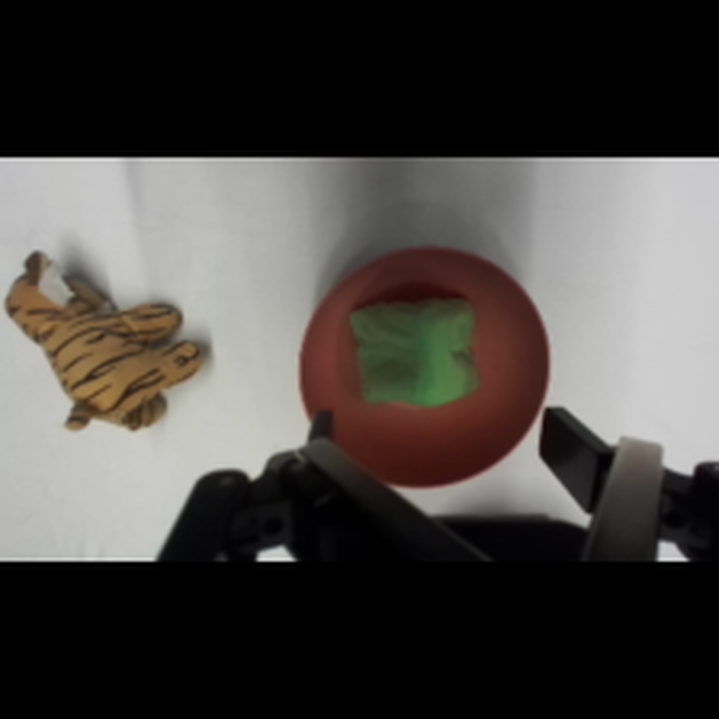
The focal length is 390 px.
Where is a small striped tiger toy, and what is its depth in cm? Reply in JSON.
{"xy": [101, 345], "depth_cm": 26.9}
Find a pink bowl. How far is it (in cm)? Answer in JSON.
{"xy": [383, 441], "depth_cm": 31.6}
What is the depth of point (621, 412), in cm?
33.8
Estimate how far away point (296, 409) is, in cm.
34.0
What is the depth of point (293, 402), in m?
0.339
